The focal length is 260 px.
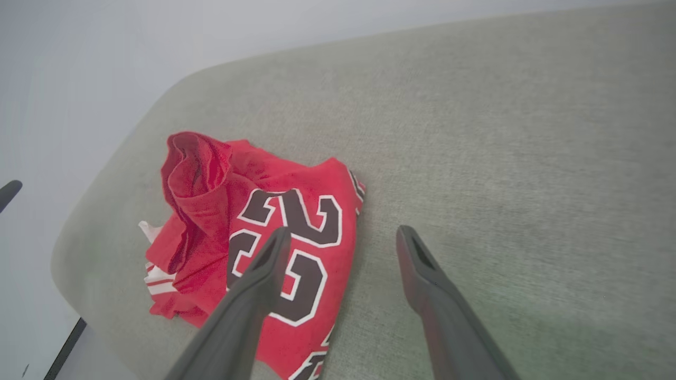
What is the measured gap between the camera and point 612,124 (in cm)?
17.4

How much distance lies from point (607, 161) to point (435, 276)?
0.172m

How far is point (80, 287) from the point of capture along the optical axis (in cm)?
37.3

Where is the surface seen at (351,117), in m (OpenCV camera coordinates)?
(0.015, -0.077, 0.278)

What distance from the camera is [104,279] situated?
1.140 feet

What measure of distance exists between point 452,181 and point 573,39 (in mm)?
193

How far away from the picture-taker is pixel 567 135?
182 mm

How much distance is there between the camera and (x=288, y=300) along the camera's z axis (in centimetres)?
16.7

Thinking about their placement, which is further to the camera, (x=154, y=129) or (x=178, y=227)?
(x=154, y=129)

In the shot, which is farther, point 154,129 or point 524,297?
point 154,129

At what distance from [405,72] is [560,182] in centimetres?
18.8

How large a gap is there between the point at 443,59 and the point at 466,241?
20.7 cm

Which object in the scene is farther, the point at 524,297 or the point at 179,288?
the point at 179,288

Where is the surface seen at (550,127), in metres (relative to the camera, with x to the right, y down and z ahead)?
(0.158, -0.046, 0.189)

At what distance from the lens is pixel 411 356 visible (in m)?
0.159

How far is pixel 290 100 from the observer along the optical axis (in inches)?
13.50

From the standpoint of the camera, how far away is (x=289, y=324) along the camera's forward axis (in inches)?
6.44

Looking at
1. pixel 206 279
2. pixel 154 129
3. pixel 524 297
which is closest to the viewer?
pixel 524 297

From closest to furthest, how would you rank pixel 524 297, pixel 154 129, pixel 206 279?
pixel 524 297
pixel 206 279
pixel 154 129

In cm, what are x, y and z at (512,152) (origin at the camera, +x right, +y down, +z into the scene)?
(12.9, -2.7, 19.0)

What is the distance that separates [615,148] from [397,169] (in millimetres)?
146

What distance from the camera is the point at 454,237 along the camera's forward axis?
0.177m

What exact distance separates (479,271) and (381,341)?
78 millimetres
